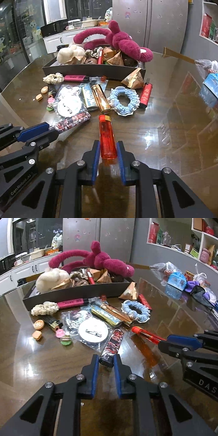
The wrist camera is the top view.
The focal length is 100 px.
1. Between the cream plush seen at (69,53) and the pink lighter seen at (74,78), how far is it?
9 centimeters.
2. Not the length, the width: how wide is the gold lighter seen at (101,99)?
2 centimeters.
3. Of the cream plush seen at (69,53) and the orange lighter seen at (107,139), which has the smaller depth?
The orange lighter.
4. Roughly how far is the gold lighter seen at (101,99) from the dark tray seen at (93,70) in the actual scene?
10 centimeters.
